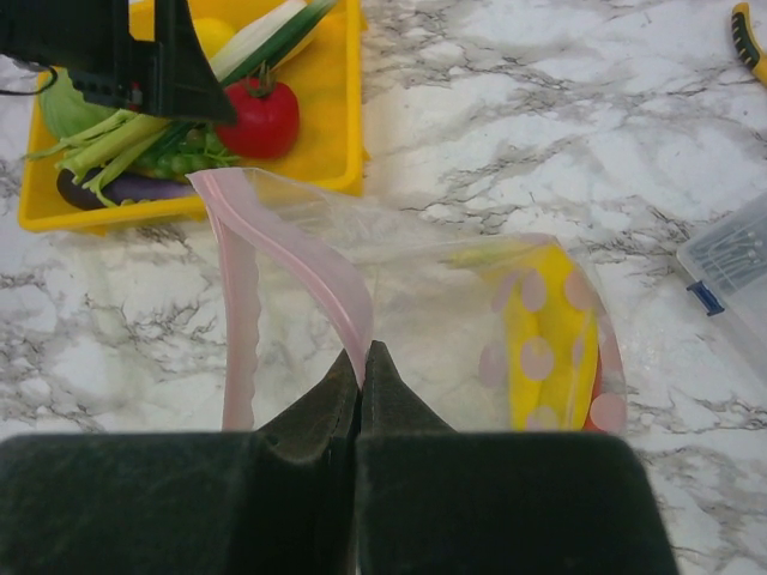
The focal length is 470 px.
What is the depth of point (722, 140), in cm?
39.2
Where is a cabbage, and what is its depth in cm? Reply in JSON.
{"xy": [67, 114], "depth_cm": 46.8}
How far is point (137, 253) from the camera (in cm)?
51.3
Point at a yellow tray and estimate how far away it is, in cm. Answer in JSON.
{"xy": [326, 158], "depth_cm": 47.7}
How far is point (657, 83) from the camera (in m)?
0.415
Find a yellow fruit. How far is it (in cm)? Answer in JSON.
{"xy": [213, 32], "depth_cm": 48.6}
